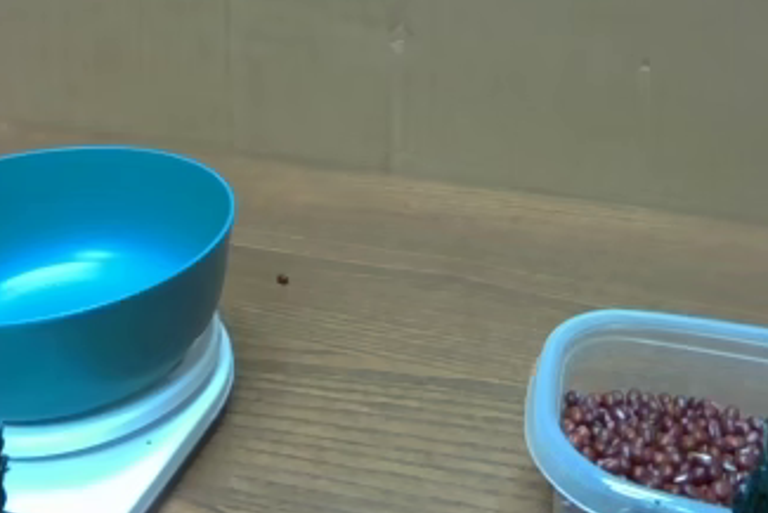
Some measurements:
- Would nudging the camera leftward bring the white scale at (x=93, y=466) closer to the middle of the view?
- yes
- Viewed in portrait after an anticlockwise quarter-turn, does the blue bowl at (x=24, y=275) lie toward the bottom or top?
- bottom
